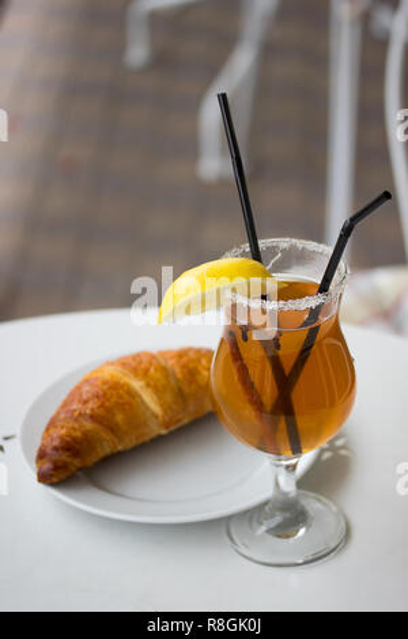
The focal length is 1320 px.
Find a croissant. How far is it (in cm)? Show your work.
Location: (124, 408)
Edges: (37, 458), (211, 359)
Apparent size = √((211 − 37)² + (458 − 359)²) = 200 px
Physical size ≈ 12.4 cm
Distance = focal length × physical size / apparent size = 1320 × 12.4 / 200 = 81.8 cm
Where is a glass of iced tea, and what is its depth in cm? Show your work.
Location: (284, 397)
Edges: (284, 563), (287, 239)
Apparent size = √((287 − 284)² + (563 − 239)²) = 324 px
Physical size ≈ 17.9 cm
Distance = focal length × physical size / apparent size = 1320 × 17.9 / 324 = 72.9 cm
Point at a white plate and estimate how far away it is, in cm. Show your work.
Location: (159, 462)
Edges: (21, 433), (301, 473)
Apparent size = √((301 − 21)² + (473 − 433)²) = 283 px
Physical size ≈ 17.1 cm
Distance = focal length × physical size / apparent size = 1320 × 17.1 / 283 = 79.8 cm
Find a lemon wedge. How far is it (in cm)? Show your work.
Location: (214, 286)
Edges: (161, 306), (265, 269)
Apparent size = √((265 − 161)² + (306 − 269)²) = 110 px
Physical size ≈ 5.9 cm
Distance = focal length × physical size / apparent size = 1320 × 5.9 / 110 = 70.8 cm
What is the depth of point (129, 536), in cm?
75.3
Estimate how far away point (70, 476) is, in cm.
77.9
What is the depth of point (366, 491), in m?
0.786
